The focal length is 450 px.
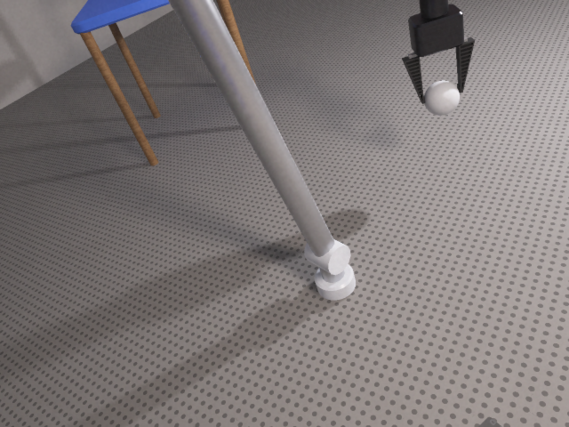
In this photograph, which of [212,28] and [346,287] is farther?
[346,287]

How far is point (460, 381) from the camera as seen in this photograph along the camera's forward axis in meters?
0.670

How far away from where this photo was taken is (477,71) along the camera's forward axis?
4.498 feet

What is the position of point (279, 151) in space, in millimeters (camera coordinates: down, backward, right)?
(-86, -632, -7)

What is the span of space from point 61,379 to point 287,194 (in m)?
0.592

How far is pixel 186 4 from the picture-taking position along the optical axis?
0.483 m

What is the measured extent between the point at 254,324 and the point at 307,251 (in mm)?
176

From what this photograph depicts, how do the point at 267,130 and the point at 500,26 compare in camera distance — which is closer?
the point at 267,130

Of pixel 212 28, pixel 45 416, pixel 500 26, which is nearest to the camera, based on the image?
pixel 212 28

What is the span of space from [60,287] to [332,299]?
2.252 ft

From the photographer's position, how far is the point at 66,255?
120.2 cm

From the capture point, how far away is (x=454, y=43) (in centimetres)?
79.5

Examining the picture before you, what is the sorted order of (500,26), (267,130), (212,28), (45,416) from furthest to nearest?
1. (500,26)
2. (45,416)
3. (267,130)
4. (212,28)

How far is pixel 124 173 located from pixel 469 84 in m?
1.104

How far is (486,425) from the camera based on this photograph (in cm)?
61.4

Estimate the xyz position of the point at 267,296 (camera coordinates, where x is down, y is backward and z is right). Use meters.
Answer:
(0.165, -0.900, -0.034)

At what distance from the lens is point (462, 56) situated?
32.79 inches

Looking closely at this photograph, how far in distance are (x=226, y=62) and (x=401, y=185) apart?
63.3 cm

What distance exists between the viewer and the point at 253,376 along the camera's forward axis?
0.769m

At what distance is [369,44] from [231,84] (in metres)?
1.368

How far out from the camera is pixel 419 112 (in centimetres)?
128.1

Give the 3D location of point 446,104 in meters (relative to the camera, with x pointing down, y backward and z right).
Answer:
(-0.208, -0.866, 0.310)

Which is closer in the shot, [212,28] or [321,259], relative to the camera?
[212,28]
